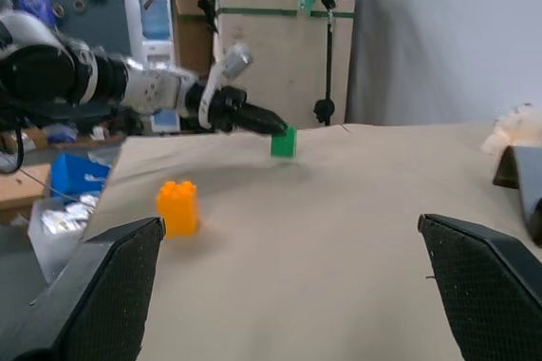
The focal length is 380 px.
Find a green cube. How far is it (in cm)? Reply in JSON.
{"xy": [283, 143], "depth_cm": 52.8}
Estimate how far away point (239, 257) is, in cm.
30.8
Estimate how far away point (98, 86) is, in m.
0.410
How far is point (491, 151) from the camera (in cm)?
59.5
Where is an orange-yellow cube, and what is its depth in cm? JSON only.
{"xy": [177, 199], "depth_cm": 32.7}
